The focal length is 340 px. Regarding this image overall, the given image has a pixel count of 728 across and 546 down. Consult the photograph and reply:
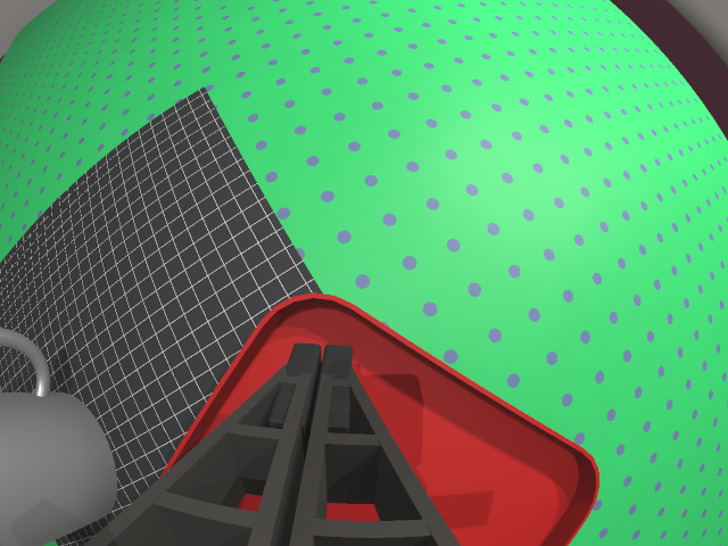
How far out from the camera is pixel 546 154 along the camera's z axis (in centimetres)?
18.8

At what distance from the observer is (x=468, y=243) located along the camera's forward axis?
0.568 ft

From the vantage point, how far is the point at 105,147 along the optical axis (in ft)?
0.65

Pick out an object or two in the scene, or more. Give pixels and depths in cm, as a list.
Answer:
- mug (55, 454): 10.1 cm

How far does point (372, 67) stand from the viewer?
20.8 cm

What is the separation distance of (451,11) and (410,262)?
24.1cm

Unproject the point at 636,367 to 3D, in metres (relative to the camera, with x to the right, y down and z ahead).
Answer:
(0.166, 0.058, 0.152)

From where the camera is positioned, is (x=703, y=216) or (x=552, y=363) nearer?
(x=552, y=363)

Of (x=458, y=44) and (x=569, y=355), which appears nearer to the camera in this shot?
(x=569, y=355)

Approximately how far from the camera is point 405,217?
6.98 inches

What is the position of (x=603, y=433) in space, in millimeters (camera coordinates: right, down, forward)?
(138, 93, 144)

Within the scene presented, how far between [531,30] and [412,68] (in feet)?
0.48

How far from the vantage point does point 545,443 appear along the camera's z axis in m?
0.14

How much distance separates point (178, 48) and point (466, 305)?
321 mm

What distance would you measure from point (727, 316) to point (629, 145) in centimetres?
16.6

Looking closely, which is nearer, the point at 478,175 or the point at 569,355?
the point at 569,355

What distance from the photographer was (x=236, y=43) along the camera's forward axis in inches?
8.72

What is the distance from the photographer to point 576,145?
191mm
